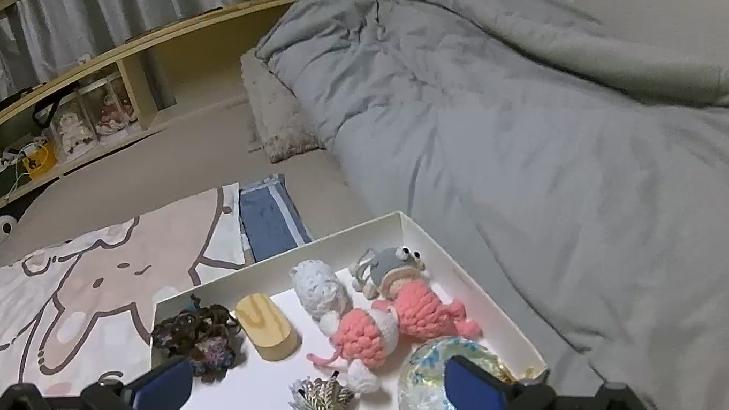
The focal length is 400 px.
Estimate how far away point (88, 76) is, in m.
1.010
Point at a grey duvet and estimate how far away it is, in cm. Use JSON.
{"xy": [570, 161], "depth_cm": 30.7}
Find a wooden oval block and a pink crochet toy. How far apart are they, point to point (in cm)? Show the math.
Wooden oval block: pixel (266, 325), depth: about 40.6 cm
Pink crochet toy: pixel (424, 318), depth: about 34.7 cm
Gap across the image: about 14.9 cm
Depth gap = 40.6 - 34.7 = 5.9 cm
Distance = sqrt(gap across the image^2 + depth gap^2) = sqrt(14.9^2 + 5.9^2) = 16.0 cm
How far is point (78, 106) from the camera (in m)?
1.059
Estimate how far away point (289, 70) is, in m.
0.752
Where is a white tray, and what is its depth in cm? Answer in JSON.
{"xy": [252, 395], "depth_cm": 36.8}
